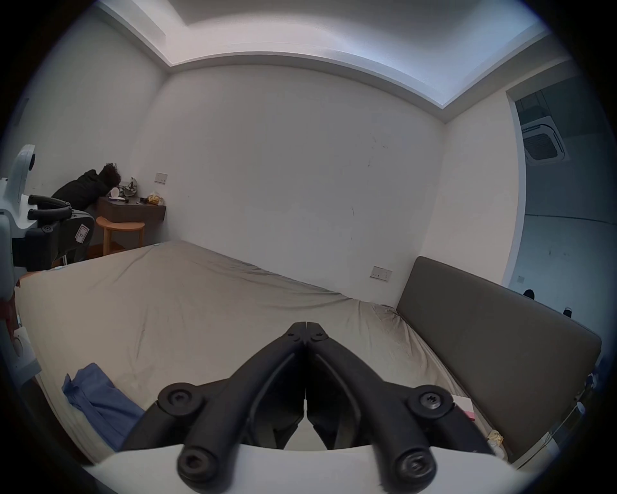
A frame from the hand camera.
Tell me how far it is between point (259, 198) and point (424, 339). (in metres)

1.52

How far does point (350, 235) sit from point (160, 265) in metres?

1.31

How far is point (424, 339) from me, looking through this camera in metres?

0.91

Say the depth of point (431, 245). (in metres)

1.25

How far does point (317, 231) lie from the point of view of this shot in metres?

1.36

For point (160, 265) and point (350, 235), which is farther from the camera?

point (350, 235)

